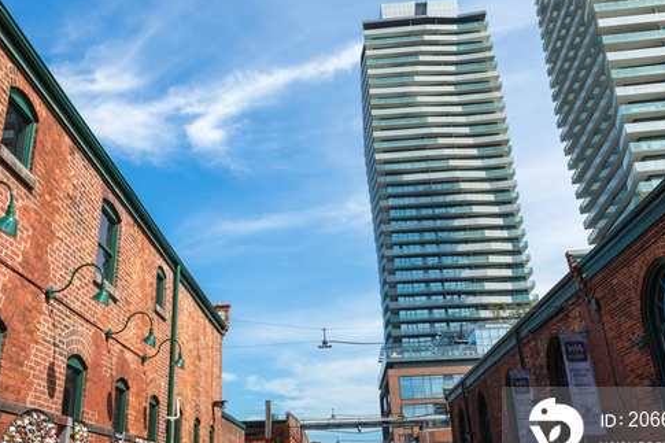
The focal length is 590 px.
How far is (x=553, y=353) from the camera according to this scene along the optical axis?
671 inches

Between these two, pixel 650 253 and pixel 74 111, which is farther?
pixel 650 253

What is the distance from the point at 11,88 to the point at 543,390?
15.4 meters

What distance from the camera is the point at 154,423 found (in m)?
13.1

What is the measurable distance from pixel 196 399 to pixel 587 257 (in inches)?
438

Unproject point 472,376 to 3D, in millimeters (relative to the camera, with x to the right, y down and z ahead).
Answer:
(6097, 6839, 26532)

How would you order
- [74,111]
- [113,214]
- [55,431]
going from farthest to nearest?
[113,214], [74,111], [55,431]

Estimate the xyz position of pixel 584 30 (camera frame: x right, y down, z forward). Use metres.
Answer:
(30.47, -23.18, 74.64)

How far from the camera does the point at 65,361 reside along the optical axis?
8667 mm

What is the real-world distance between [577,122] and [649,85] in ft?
38.1

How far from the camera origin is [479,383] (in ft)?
82.9

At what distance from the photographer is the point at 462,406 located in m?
28.7

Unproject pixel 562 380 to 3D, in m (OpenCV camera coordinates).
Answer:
(6.20, 4.32, 16.54)

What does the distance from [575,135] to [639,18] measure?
14.9 m

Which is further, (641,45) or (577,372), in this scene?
(641,45)

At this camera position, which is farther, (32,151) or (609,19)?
(609,19)

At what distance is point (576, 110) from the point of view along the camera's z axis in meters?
76.2

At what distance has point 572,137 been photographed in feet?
257

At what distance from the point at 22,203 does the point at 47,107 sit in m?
1.85

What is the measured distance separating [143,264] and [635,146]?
199 ft

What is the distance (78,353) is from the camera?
9.06m

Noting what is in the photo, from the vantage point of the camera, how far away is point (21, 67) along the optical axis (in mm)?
8053

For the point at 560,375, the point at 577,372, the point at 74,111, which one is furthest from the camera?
the point at 560,375
